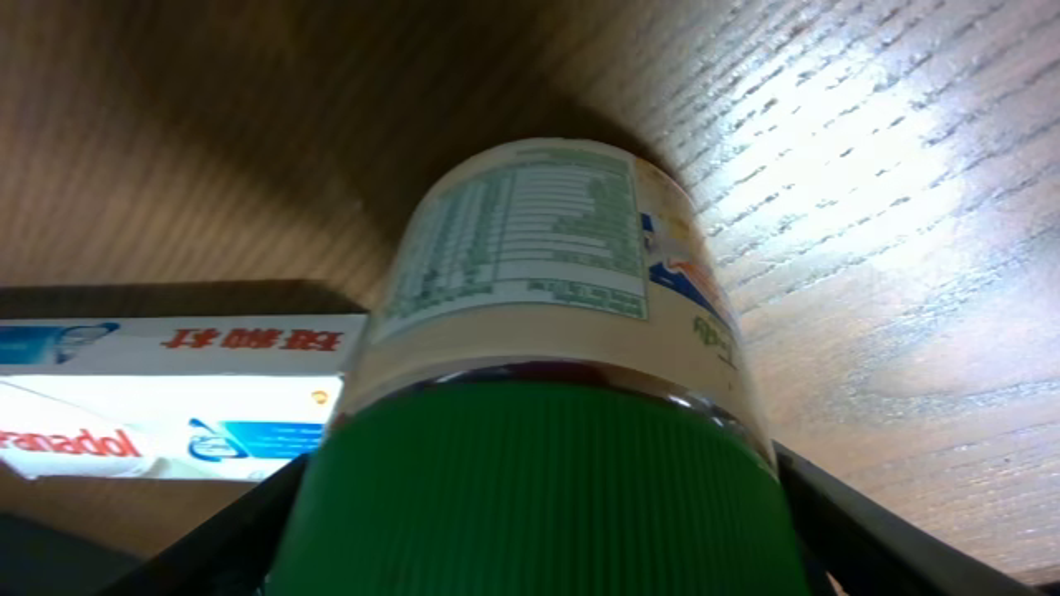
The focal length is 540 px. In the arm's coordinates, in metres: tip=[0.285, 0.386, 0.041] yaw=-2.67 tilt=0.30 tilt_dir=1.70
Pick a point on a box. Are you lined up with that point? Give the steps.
Box: pixel (144, 398)
Spot straight below the gripper: (547, 298)
Gap right in the image ≈ -0.098 m
Gap up in the image ≈ -0.018 m
Image right, in the arm's axes = (cos(yaw), sin(yaw)) = (cos(-2.67), sin(-2.67)) = (-0.891, -0.454)
Image up, in the arm's axes = (-sin(yaw), cos(yaw)) = (0.454, -0.891)
Move = gap right × image right + gap up × image up = -0.098 × (-0.891, -0.454) + (-0.018) × (0.454, -0.891) = (0.079, 0.061) m
Goal = tip + move = (0.285, 0.386) + (0.079, 0.061) = (0.364, 0.447) m
Length of the move = √(0.079² + 0.061²) = 0.100 m
Lined up (within 0.02 m)? 0.100 ≥ 0.02, so no
